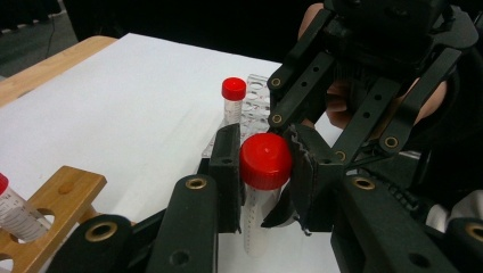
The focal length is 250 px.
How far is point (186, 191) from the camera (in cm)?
6.8
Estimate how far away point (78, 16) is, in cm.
123.6
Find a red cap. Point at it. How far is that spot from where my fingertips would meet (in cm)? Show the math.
Where the fingertips would meet: at (262, 153), depth ≈ 11.4 cm
Red cap: at (265, 158), depth ≈ 9.0 cm
Forward = object depth − fingertip depth = 9.0 − 11.4 = -2.4 cm
Right of the fingertips ≈ -0.1 cm
Down from the fingertips ≈ 0.0 cm
Total distance = √(forward² + right² + down²) = √((-2.4)² + (-0.1)² + 0.0²) = 2.4 cm
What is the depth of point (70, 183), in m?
0.176
